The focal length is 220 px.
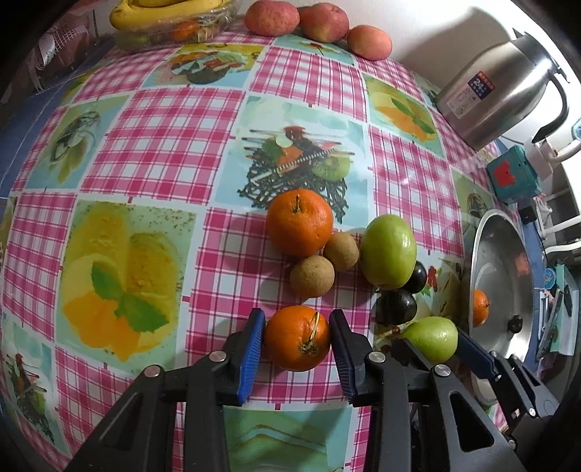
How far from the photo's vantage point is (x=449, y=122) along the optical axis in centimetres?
24.7

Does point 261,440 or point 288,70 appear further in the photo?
point 288,70

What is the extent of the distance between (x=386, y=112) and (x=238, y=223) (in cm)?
21.2

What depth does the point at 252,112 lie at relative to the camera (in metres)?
0.161

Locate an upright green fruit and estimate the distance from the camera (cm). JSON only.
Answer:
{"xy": [388, 250], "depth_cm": 12.4}

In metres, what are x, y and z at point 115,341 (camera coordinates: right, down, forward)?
(-0.118, 0.056, 0.104)

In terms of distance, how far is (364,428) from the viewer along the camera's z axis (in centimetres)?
12.8

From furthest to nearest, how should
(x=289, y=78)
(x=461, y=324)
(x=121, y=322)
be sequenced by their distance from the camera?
(x=289, y=78)
(x=461, y=324)
(x=121, y=322)

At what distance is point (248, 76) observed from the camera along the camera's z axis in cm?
16.8

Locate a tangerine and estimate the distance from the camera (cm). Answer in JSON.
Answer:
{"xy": [297, 337], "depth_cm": 10.0}

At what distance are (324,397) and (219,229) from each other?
0.132m

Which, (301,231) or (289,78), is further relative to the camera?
(289,78)

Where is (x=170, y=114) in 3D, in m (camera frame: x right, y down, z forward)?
(-0.108, -0.123, 0.143)

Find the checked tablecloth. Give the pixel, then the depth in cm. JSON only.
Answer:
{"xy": [159, 127], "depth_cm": 13.9}

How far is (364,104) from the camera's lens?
0.640ft

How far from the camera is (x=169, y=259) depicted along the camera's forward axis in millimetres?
125

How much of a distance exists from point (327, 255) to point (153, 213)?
4.68 inches

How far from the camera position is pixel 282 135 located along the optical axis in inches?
6.40

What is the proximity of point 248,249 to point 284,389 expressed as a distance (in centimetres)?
9.4

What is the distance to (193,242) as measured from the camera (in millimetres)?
131
